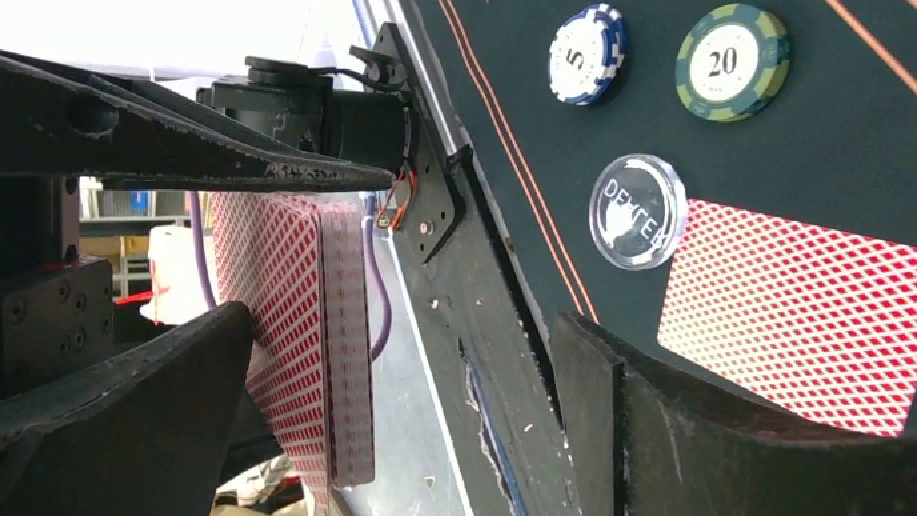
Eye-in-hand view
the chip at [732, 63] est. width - 4.0 cm.
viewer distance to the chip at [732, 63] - 20.0 cm.
